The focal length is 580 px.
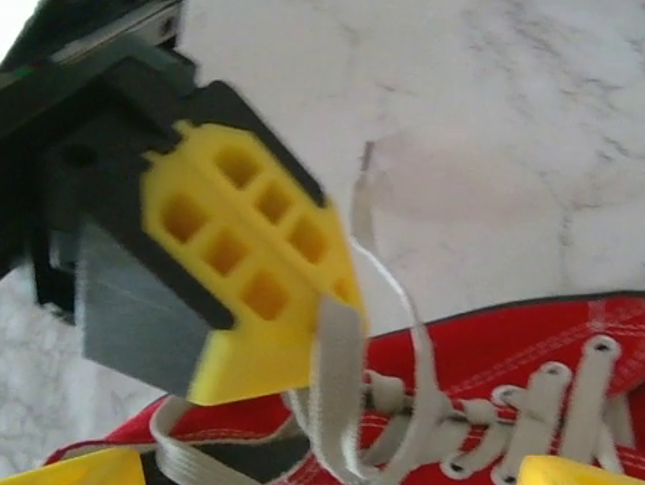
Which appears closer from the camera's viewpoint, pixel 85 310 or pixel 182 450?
pixel 85 310

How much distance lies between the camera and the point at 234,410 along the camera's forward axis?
0.190m

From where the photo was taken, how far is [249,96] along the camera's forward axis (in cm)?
31.0

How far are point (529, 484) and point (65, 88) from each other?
11.2 centimetres

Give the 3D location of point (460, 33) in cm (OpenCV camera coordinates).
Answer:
(6.7, -10.2, 28.4)

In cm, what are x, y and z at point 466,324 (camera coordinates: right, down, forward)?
(5.0, 2.8, 20.0)

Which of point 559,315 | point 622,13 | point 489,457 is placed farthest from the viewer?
point 622,13

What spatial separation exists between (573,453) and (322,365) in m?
0.092

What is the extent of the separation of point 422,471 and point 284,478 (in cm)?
4.1

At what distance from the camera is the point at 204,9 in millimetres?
346

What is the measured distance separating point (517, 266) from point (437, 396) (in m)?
0.086

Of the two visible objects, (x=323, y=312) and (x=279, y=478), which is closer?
(x=323, y=312)

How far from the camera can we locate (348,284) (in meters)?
0.138

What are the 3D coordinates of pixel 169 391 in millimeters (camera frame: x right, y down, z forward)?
(-36, 35, 136)

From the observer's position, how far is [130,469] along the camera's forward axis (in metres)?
0.088

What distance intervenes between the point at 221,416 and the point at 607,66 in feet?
0.713

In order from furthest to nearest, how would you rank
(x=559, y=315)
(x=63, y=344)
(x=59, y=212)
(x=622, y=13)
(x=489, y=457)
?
(x=63, y=344)
(x=622, y=13)
(x=559, y=315)
(x=489, y=457)
(x=59, y=212)

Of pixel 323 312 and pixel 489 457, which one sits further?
pixel 489 457

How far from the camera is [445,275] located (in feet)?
0.784

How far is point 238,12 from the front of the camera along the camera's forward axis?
0.337m

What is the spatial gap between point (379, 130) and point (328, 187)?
0.037 m

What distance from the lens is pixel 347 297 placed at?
5.36 inches

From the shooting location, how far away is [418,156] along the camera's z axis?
26.5 centimetres
